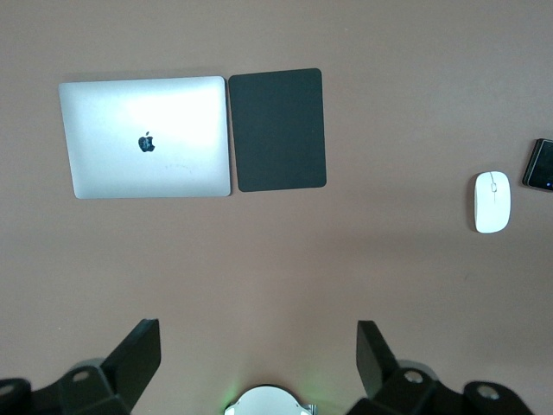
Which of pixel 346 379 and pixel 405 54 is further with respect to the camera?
pixel 346 379

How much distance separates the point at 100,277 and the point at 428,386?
0.710 meters

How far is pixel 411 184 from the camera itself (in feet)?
2.007

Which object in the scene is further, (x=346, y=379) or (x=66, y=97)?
(x=346, y=379)

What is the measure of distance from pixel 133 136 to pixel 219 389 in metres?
0.550

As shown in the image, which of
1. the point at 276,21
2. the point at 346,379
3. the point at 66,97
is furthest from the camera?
the point at 346,379

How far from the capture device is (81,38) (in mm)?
585

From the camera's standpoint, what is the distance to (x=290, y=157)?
0.611m

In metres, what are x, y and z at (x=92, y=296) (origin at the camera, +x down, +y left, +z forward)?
(0.175, 0.384, 0.685)

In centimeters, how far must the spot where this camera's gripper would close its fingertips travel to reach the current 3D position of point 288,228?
47.5

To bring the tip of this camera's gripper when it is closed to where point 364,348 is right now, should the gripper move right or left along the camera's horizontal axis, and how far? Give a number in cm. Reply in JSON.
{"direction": "right", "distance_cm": 4.6}

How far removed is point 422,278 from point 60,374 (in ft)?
2.613

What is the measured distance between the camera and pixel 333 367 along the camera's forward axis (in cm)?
69.3

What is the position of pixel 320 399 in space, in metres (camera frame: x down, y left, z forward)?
(0.401, -0.087, 0.711)

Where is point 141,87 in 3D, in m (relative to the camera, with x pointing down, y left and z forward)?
(-0.220, 0.246, 0.593)

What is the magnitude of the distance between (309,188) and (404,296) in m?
0.286

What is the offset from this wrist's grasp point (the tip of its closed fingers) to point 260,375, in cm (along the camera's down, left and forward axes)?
(28.5, 2.9, 54.1)

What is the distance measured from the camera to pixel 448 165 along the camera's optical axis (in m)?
0.602

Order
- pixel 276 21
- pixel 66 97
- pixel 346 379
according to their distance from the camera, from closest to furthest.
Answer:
1. pixel 276 21
2. pixel 66 97
3. pixel 346 379

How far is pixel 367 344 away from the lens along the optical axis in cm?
13.0

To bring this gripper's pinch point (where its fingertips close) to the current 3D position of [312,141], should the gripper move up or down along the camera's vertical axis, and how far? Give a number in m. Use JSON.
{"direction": "up", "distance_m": 0.188}

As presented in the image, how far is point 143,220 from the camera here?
647mm

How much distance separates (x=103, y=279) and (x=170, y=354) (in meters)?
0.209

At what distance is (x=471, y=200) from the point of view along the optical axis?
0.613 m

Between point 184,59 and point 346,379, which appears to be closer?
point 184,59

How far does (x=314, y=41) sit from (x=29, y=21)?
0.498 meters

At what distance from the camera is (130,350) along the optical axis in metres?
0.122
